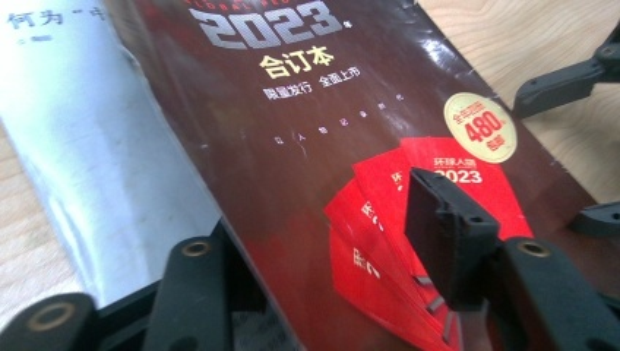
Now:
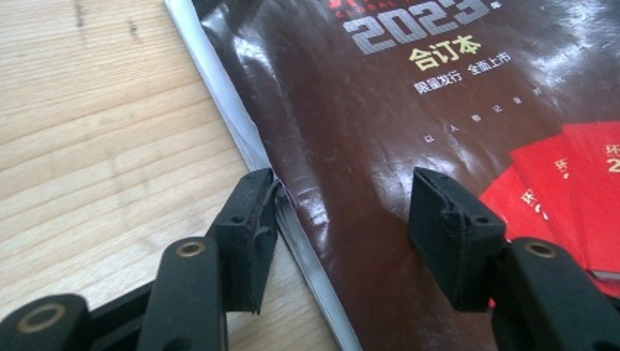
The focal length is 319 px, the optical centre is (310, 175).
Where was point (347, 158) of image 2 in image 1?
[218, 159]
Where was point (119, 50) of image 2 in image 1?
out of view
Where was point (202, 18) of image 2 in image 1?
out of view
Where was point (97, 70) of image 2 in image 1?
out of view
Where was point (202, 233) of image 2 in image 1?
[47, 249]
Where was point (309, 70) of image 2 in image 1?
[180, 66]
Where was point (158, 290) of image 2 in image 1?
on the gripper
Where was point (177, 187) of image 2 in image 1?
[14, 200]
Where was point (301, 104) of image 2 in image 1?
[171, 102]
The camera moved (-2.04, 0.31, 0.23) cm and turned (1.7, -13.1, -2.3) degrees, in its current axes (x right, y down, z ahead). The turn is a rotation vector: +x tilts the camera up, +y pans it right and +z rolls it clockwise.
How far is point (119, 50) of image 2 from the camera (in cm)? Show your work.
In image 1: out of view, so can't triangulate
Estimated depth ≈ 14.2 cm
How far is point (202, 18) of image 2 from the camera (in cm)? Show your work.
In image 1: out of view, so can't triangulate
Estimated depth ≈ 14.4 cm
